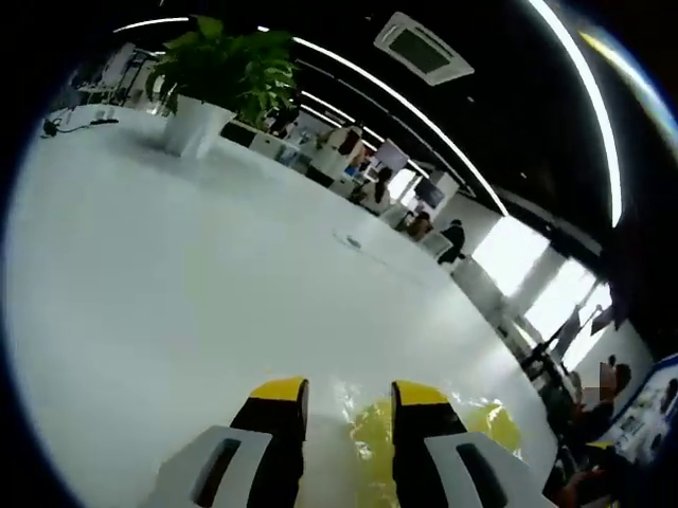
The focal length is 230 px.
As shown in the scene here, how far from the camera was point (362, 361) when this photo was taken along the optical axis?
0.687 feet

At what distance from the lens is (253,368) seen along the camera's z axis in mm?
135

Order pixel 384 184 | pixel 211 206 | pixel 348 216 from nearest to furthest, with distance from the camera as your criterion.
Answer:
pixel 211 206
pixel 348 216
pixel 384 184

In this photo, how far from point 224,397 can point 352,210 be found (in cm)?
82.5

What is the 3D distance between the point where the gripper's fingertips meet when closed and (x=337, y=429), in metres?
0.06

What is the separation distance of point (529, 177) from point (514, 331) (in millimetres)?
2732

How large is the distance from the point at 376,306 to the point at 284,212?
0.25 metres

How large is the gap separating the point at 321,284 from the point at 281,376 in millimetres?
149

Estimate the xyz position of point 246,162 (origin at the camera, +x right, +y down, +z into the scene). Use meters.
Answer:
(-0.314, -0.347, 0.558)

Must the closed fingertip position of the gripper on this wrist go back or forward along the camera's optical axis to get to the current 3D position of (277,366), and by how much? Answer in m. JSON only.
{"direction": "forward", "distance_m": 0.025}

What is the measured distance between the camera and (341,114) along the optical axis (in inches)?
197.33

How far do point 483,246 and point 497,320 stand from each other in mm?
3508

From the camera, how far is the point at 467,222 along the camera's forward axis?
534.0 centimetres

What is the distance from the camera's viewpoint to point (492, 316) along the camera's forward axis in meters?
1.34

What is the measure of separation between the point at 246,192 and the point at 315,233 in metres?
0.16

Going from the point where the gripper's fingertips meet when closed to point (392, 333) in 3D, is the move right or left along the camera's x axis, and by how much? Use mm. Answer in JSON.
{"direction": "right", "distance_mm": 57}

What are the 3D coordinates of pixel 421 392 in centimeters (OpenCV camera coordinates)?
(3.2, 5.2, 8.9)

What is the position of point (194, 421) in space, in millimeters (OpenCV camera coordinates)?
(-85, 79, 81)

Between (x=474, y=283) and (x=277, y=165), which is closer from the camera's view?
(x=277, y=165)

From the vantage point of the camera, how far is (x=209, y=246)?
200 millimetres

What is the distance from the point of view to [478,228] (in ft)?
16.56

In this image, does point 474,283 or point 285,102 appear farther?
point 474,283

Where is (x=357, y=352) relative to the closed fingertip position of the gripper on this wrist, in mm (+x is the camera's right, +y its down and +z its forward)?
(10, 25, 91)

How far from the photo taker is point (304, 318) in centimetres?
21.1

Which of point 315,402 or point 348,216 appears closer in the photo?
point 315,402

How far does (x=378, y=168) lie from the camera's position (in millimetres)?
3002

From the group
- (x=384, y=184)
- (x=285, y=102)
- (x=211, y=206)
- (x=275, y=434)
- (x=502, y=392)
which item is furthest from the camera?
(x=384, y=184)
